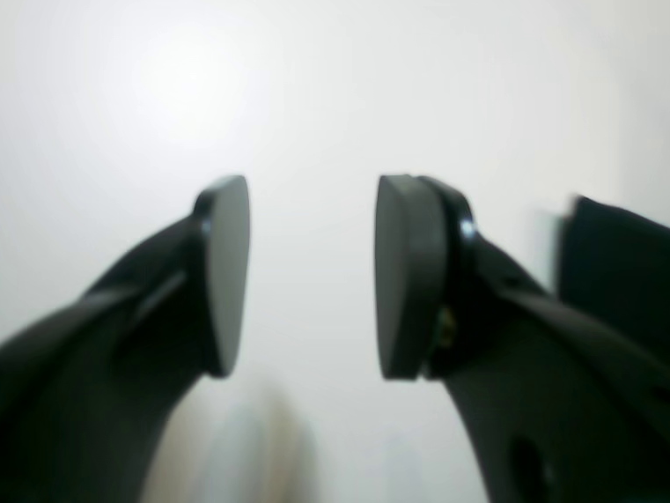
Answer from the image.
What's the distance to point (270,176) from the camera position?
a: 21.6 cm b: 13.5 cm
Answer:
a
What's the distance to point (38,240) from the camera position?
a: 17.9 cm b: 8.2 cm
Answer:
a
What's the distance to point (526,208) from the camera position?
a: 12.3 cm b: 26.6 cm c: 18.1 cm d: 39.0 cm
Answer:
b
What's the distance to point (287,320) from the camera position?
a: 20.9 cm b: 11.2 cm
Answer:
a
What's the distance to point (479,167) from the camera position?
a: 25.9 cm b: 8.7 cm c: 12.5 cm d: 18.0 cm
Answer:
a
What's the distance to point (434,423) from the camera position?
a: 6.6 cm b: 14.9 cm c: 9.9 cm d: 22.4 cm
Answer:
d
